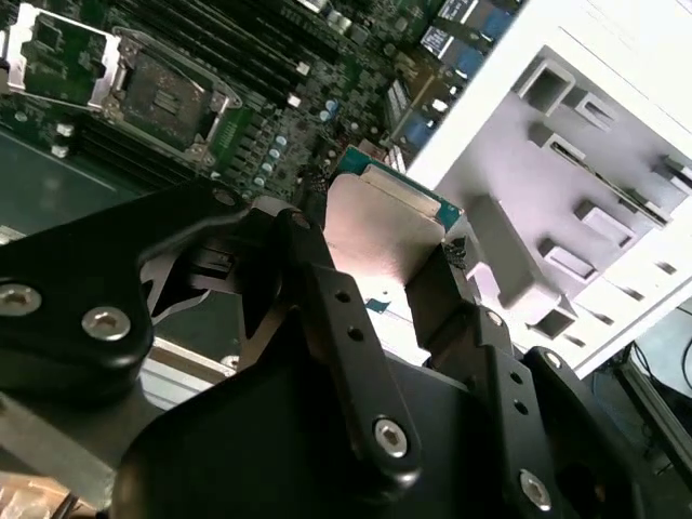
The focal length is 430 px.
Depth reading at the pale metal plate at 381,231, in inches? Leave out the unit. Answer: 5.7
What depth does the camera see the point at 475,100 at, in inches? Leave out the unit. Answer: 7.4
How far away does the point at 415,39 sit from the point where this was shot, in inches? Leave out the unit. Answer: 12.1
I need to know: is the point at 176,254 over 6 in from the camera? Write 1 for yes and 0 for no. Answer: 0
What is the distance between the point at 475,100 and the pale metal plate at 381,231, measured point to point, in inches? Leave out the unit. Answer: 3.4
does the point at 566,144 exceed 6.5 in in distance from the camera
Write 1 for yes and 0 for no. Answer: 1
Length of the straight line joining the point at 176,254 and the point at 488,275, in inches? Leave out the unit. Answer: 15.3
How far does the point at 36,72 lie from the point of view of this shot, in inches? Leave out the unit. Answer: 12.9
